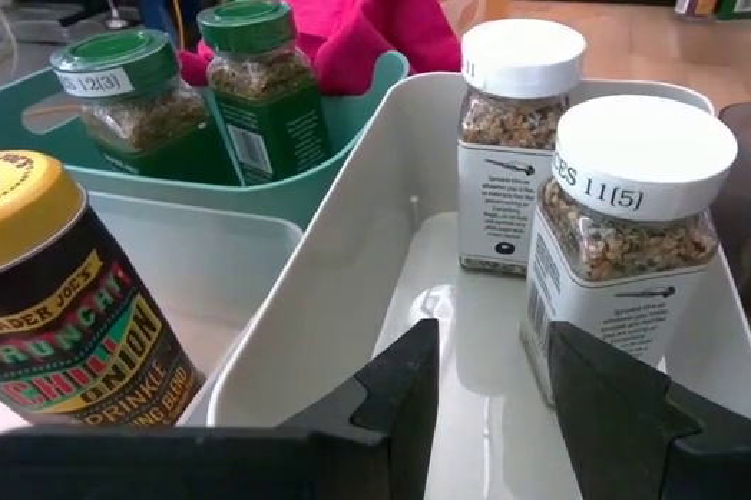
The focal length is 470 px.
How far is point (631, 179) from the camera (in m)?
0.113
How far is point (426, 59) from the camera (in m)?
0.357
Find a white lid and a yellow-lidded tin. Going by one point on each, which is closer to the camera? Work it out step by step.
White lid: at (523, 52), depth ≈ 16.7 cm
Yellow-lidded tin: at (80, 358), depth ≈ 13.5 cm
Depths: 13.5 < 16.7
Closer: yellow-lidded tin
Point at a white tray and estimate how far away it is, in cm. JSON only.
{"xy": [373, 277], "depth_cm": 20.7}
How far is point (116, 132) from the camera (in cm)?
19.8
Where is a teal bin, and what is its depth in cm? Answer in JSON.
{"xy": [284, 199], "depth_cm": 17.4}
